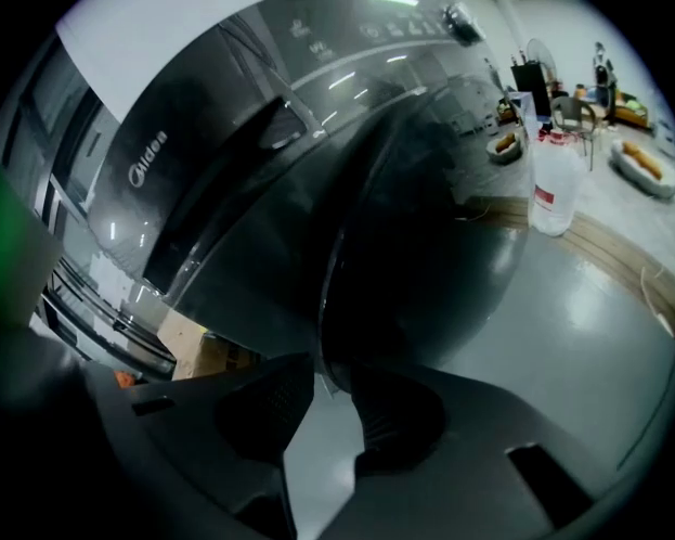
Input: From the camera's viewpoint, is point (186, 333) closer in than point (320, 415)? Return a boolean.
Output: False
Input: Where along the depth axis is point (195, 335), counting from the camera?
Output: 73.7 cm.
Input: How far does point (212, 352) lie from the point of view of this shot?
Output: 70.3 cm.
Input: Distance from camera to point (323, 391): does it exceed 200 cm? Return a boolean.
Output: False
